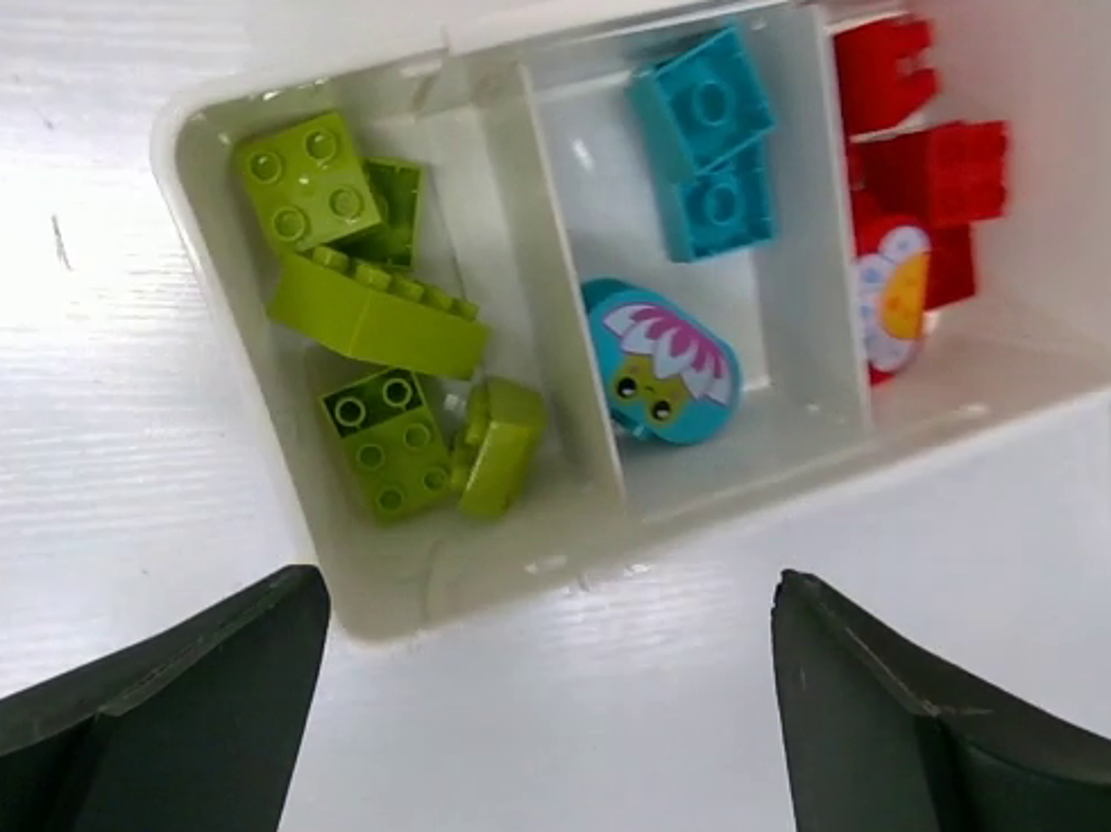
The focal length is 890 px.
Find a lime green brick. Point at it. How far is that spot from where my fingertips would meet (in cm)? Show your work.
Where the fingertips would meet: at (532, 590), depth ≈ 14.9 cm
Lime green brick: at (304, 177), depth ≈ 24.0 cm
Forward = object depth - fingertip depth = 24.0 - 14.9 = 9.1 cm
Right of the fingertips ≈ -6.6 cm
Down from the fingertips ≈ -10.2 cm
Total distance = √(forward² + right² + down²) = √(9.1² + (-6.6)² + (-10.2)²) = 15.2 cm
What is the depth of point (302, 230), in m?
0.241
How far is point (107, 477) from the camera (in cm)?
29.0
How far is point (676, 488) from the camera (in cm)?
27.9
